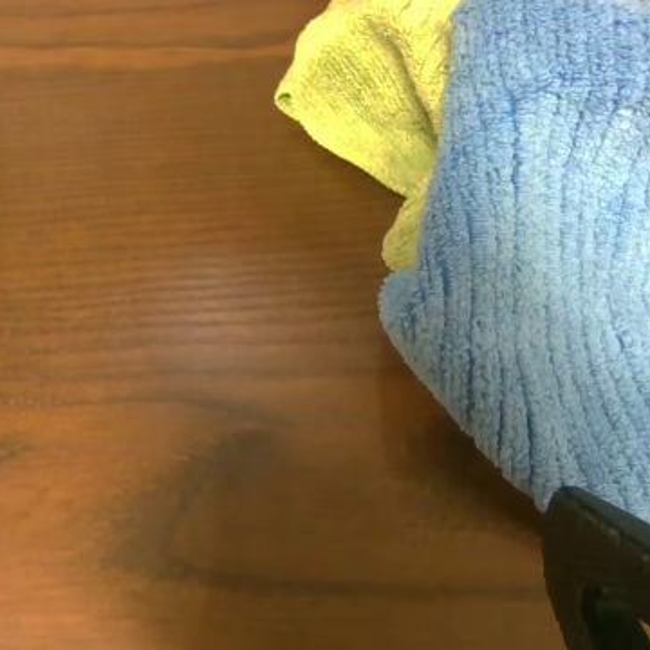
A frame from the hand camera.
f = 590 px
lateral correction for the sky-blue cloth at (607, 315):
right
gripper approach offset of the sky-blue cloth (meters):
0.095
